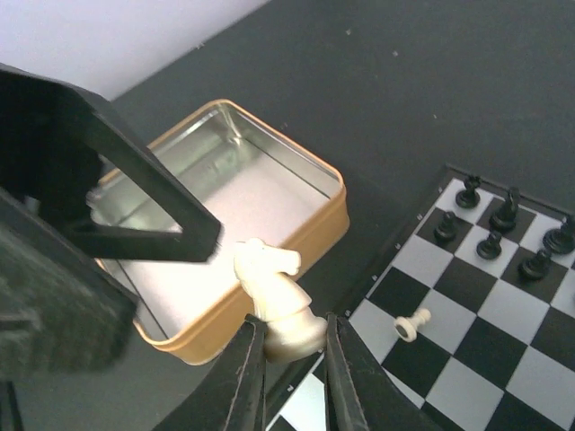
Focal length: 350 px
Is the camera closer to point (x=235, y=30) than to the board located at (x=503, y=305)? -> no
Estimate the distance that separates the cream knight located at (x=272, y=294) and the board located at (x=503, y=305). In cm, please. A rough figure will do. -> Estimated: 21 cm.
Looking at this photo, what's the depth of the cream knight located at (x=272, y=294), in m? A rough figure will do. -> Estimated at 0.09 m.
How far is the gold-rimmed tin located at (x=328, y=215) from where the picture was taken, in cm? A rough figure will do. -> Somewhere near 26 cm.
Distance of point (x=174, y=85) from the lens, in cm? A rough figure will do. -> About 50 cm from the camera.
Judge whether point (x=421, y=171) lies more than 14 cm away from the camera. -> yes
